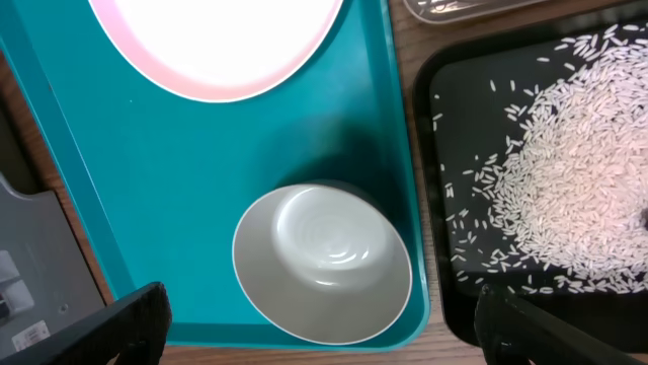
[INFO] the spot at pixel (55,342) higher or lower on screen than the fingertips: Lower.
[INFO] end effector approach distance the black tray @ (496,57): 5.2 in.
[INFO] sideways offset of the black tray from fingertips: Right 4.0 in.
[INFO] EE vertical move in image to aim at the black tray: Up.
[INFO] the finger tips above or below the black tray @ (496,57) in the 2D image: Below.
